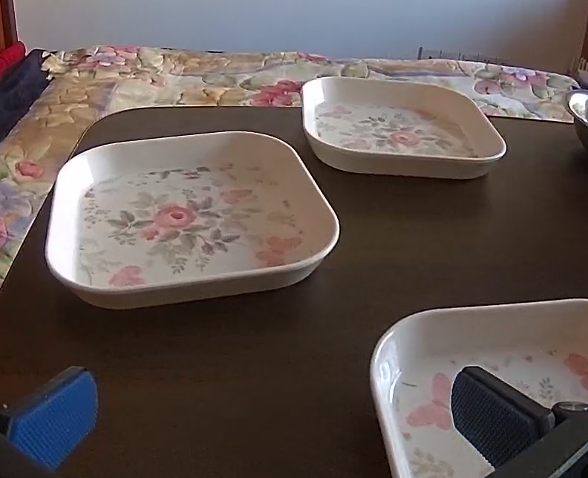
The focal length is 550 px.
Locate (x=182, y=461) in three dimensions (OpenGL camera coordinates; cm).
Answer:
(-4.1, -8.2, -19.0)

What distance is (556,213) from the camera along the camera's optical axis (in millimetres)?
352

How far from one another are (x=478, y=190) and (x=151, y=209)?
218mm

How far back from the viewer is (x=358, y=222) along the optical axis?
328mm

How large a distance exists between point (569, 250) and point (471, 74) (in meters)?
1.225

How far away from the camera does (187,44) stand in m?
2.091

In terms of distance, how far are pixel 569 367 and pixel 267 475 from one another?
0.147 m

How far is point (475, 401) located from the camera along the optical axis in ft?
0.402

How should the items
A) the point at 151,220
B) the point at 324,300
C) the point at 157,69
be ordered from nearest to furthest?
the point at 324,300 → the point at 151,220 → the point at 157,69

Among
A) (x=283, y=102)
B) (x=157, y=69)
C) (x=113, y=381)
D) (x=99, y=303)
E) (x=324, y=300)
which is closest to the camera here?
(x=113, y=381)

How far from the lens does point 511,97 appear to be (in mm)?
1322

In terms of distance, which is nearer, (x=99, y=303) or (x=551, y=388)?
(x=551, y=388)

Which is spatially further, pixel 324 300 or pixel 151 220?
pixel 151 220

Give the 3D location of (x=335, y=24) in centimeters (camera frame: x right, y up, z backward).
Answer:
(16.7, 85.2, -208.1)

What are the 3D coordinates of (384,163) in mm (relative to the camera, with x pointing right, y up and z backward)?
(61, 50, -365)

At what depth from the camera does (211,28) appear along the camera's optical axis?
81.19 inches

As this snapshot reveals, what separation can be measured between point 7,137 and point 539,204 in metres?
0.869

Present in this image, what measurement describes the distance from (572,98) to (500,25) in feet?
6.293

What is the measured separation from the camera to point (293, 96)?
1.209 m

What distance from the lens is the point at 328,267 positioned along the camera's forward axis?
0.290m

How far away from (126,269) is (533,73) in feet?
4.874

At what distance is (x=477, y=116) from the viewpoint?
428mm
